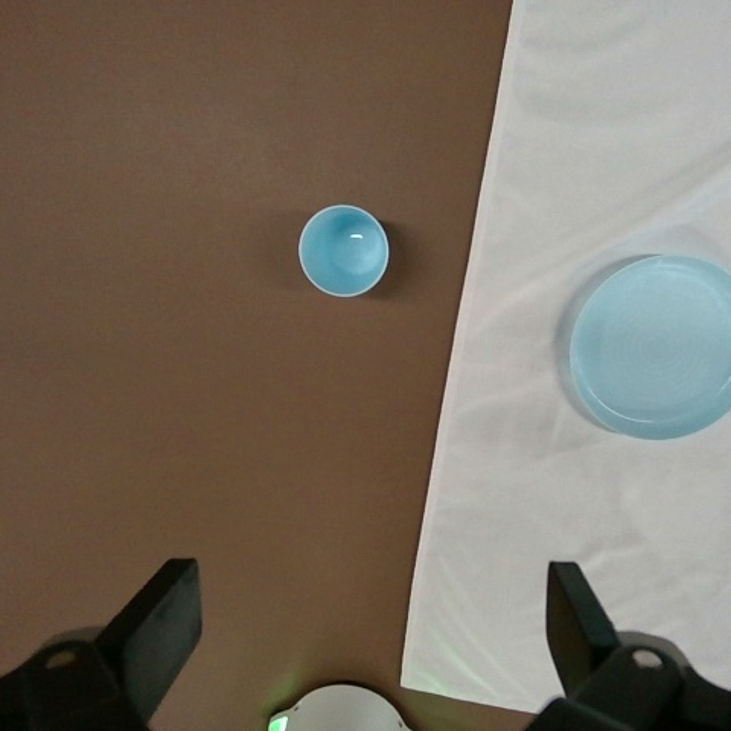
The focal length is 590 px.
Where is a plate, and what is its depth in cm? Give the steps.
Pixel: (664, 357)
Edges: (665, 256), (665, 437)
Span in pixels = 437 - 256 = 181 px
True span ≈ 18.3 cm
Distance = focal length * true span / span in pixels = 590 * 18.3 / 181 = 59.7 cm
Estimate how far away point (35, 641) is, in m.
0.706
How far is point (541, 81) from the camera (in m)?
0.538
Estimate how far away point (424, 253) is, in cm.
57.9
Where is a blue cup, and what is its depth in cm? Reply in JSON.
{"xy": [341, 250], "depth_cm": 57.0}
